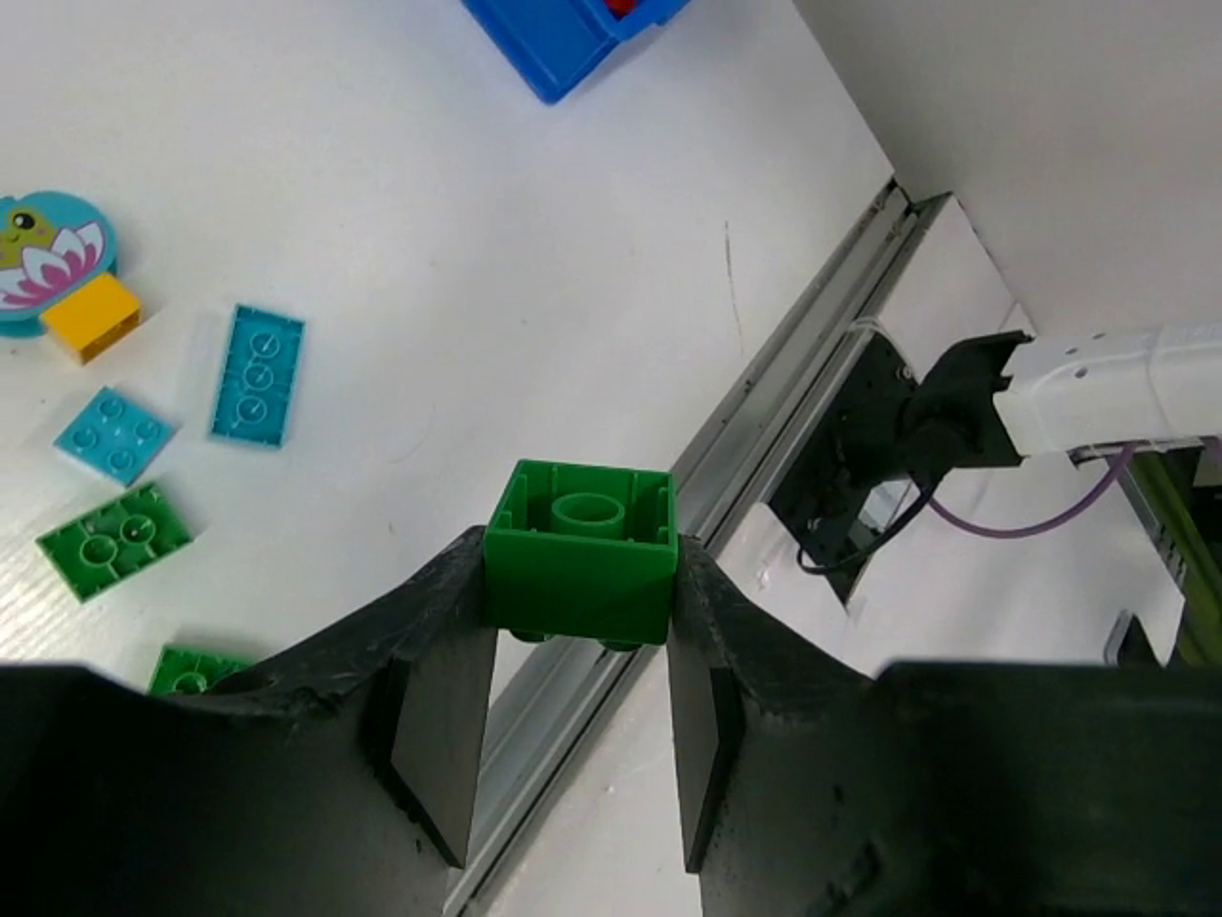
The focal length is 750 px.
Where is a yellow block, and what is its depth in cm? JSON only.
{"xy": [100, 314], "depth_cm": 30.9}
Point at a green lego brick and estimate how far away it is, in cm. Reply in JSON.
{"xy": [579, 539], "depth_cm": 13.1}
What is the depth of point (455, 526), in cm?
41.7
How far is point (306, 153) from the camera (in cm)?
39.2
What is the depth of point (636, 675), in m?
0.469
